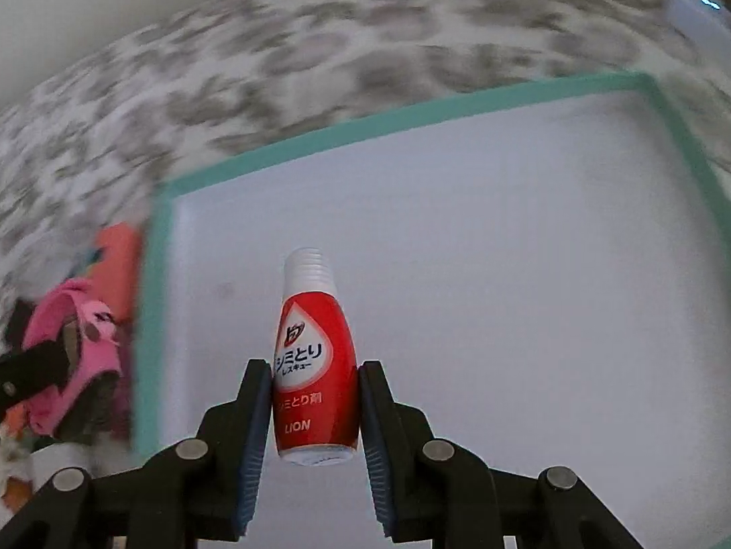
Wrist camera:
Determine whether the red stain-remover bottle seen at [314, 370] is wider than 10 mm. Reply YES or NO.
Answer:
YES
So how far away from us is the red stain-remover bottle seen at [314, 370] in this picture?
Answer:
approx. 111 mm
